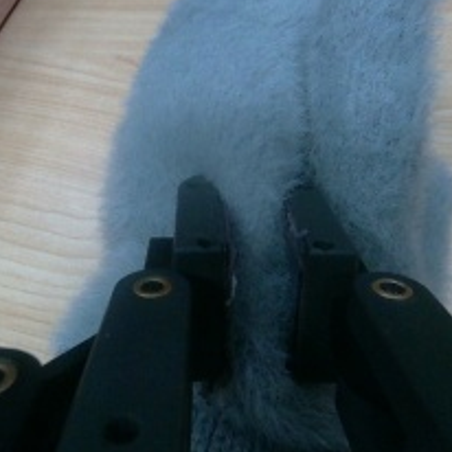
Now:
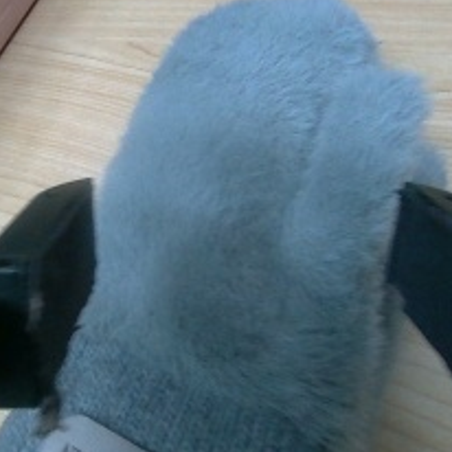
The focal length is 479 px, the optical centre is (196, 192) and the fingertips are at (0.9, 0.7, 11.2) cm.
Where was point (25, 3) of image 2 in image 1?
[0, 12]
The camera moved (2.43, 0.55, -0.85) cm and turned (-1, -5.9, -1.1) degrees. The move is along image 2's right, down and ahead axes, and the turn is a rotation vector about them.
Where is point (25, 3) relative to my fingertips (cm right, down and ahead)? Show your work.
Match in image 1: (0, 12)
Lens distortion: small
Corrected for the turn = (0, 12) rotated by (1, 5.9, 1.1) degrees = (58, 6)
Shift in x = 58 - 25 = 33 px
Pixels from centre = 58 - 196 = -138 px
Depth = (focal length · move right - pixels from centre · move ahead) / shift = (479 · 2.43 - (-138) · (-0.85)) / 33 = (1163.97 - 117.3) / 33 = 1046.67 / 33 = 31.7 cm
Right of the camera ≈ -11.5 cm
Down from the camera ≈ -12.7 cm
Offset = (right, down, depth) - fingertips = (-11.5, -12.7, 31.7) - (0.9, 0.7, 11.2) = (-12.4, -13.4, 20.5) cm
Would the fingertips close on that exact spot? no
